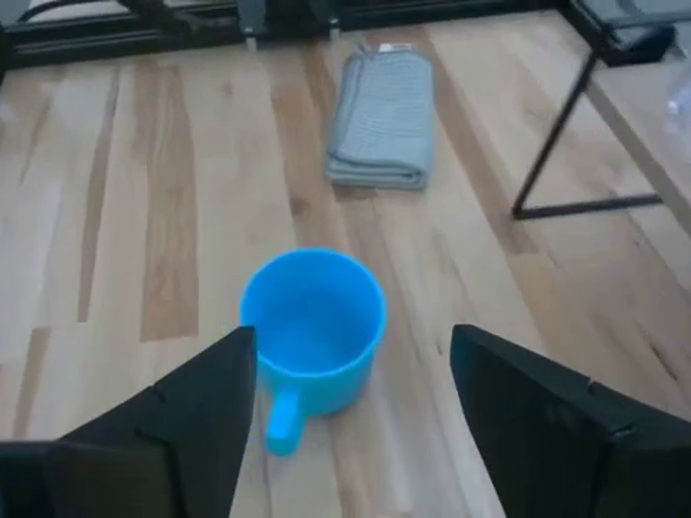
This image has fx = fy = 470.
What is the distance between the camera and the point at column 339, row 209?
approx. 0.44 m

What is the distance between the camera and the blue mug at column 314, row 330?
approx. 0.35 m

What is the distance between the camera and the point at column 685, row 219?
approx. 0.26 m

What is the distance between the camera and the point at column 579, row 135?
approx. 0.51 m

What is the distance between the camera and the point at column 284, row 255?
approx. 0.29 m

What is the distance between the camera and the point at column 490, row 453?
approx. 0.09 m

